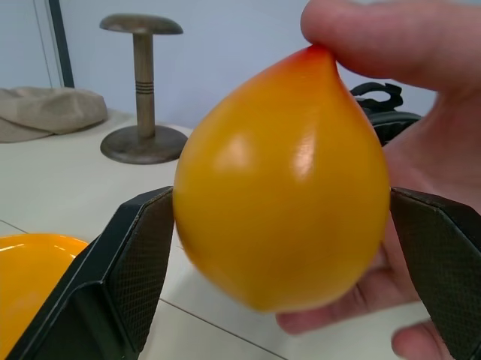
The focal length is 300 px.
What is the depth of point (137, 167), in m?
0.48
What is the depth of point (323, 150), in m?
0.08
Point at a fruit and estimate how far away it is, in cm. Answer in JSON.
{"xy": [282, 181], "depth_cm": 7.6}
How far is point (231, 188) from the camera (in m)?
0.08
